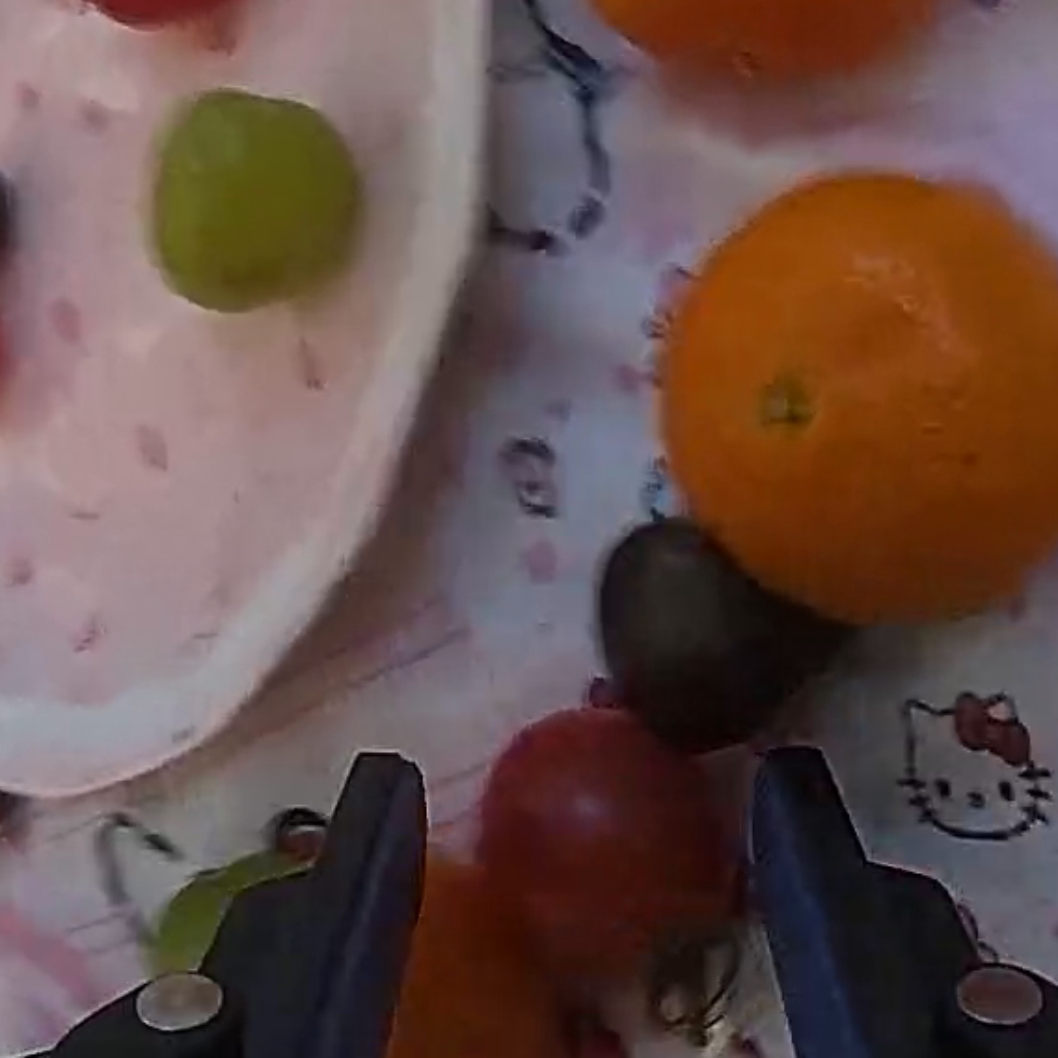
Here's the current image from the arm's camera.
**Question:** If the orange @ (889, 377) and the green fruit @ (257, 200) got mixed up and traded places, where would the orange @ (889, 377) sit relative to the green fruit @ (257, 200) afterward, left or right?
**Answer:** Left

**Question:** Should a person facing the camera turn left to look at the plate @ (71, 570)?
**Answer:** No

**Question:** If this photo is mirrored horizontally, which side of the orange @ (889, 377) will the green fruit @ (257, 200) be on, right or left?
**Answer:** Right

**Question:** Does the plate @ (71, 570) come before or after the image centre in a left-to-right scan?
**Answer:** Before

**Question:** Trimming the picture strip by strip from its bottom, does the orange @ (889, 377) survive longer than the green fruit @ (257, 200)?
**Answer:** No

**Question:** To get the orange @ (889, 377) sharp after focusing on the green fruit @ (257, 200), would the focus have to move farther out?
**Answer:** No

